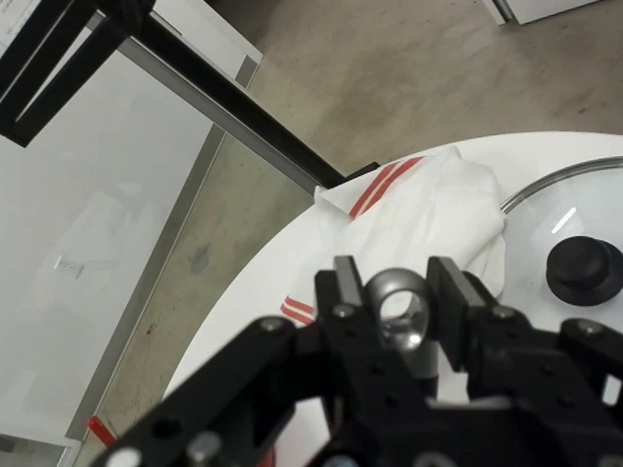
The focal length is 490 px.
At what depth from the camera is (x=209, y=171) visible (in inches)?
122.54

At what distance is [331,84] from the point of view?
2.529 m

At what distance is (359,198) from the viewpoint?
2.113ft

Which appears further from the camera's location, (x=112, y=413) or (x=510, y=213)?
(x=112, y=413)

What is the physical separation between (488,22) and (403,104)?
17.03 inches

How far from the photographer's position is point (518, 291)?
0.479 metres

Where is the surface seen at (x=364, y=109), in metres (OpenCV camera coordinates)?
(0.238, -0.563, 2.218)

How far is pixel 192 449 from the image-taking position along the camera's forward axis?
82 millimetres

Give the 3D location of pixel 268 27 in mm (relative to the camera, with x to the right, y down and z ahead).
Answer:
(-312, -1493, 3531)

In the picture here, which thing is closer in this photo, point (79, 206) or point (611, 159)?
point (611, 159)

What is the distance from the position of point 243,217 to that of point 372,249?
2.032 meters

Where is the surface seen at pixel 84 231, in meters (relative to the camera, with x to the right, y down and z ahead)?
(-1.196, -0.013, 2.544)

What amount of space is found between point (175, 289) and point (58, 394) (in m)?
0.794

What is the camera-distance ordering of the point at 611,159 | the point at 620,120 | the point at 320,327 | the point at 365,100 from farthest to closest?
the point at 365,100, the point at 620,120, the point at 611,159, the point at 320,327

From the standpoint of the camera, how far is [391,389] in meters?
0.092

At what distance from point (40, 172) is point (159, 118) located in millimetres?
734

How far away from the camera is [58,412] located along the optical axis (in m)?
2.530

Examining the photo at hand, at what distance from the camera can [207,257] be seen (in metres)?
2.623

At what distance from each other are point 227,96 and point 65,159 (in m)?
2.205

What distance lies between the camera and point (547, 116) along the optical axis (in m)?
1.512

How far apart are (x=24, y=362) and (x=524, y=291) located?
8.460ft

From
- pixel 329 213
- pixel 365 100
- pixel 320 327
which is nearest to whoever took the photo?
pixel 320 327

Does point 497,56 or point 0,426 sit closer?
point 497,56
